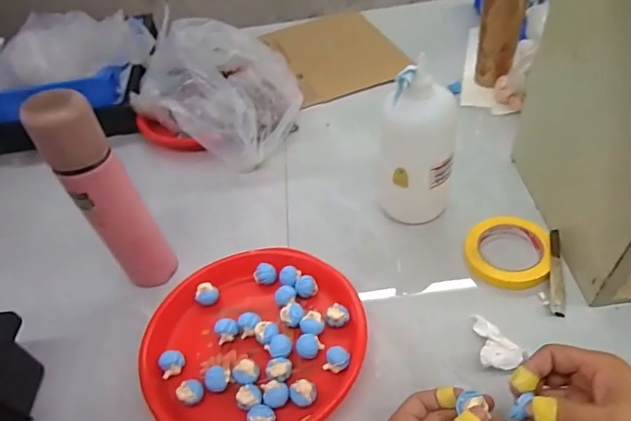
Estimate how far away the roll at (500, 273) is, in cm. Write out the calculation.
Endpoints: (463, 252), (550, 252)
Actual size ≈ 11.1 cm
Apparent size = 550 − 463 = 87 px
Focal length ≈ 440 px
Distance from the camera = focal length × actual size / apparent size = 440 × 11.1 / 87 = 56.1 cm
